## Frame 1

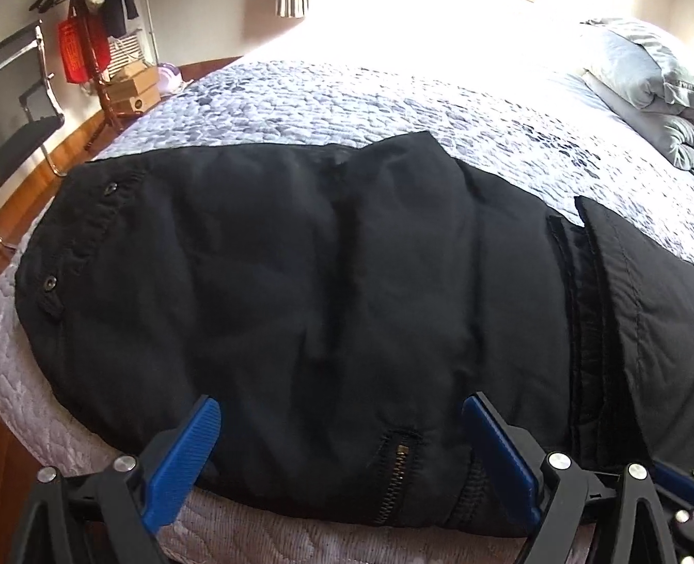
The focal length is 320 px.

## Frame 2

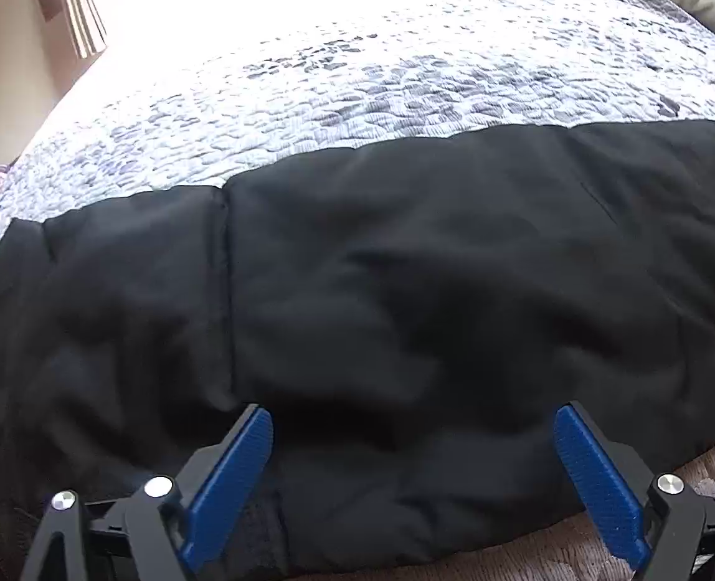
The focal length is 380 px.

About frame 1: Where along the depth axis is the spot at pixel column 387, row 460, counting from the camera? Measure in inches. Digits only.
4.6
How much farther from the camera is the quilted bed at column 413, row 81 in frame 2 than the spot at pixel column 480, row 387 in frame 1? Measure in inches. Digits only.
7.1
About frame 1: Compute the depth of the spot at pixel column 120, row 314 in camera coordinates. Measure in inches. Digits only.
5.8
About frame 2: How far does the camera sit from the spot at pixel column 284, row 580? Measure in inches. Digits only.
4.5
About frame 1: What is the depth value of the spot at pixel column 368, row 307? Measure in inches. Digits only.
6.0
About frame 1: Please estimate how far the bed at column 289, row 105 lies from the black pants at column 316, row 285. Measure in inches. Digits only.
13.5
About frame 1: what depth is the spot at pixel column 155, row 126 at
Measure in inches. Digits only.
14.8
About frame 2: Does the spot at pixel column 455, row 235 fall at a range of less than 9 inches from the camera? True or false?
true
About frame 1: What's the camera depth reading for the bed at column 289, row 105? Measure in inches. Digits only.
15.3
